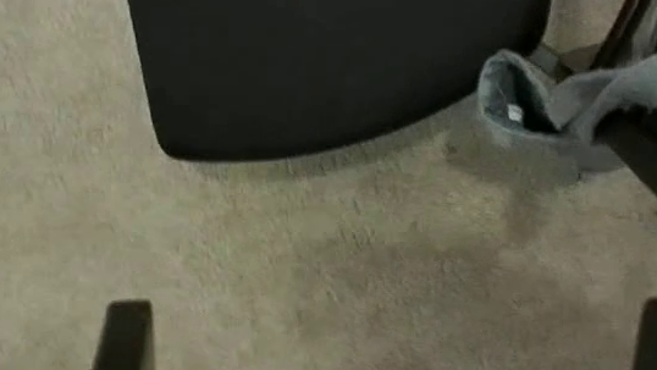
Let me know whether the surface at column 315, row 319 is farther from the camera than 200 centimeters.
nope
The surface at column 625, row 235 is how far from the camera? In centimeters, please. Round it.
about 131 centimeters
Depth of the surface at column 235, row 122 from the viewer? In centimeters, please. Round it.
about 94 centimeters
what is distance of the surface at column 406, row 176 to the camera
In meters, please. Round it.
about 1.39 meters
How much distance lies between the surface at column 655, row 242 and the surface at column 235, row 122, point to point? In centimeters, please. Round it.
about 67 centimeters
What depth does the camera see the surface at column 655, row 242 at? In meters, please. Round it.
about 1.30 meters
